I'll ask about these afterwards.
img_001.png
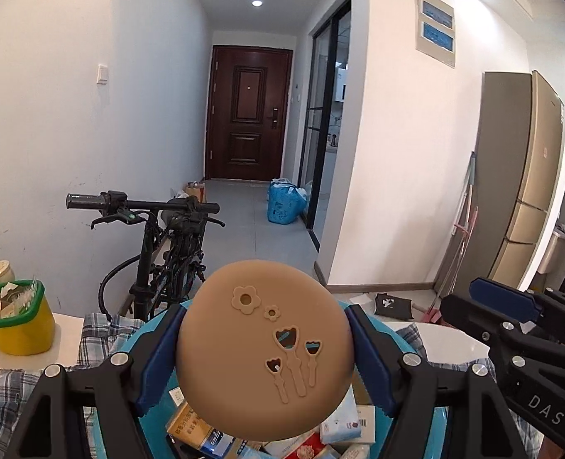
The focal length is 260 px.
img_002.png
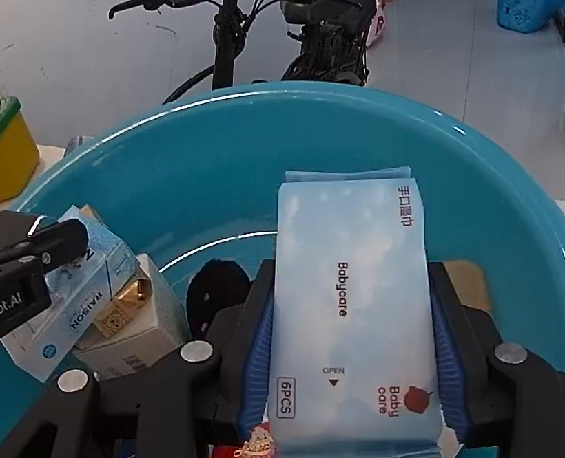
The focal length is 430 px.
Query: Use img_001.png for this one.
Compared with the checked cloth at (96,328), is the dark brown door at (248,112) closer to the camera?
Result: nope
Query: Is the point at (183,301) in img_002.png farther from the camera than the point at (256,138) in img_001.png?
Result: nope
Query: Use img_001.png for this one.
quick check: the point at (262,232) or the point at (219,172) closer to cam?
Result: point at (262,232)
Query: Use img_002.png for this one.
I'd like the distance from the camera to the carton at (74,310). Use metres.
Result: 0.19
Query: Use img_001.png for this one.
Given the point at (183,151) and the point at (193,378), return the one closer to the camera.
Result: point at (193,378)
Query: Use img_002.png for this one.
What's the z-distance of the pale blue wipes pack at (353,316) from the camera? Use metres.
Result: 0.10
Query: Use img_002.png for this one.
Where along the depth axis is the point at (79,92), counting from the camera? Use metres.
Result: 0.88
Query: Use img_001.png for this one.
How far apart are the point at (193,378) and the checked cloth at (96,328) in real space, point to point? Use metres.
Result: 0.34
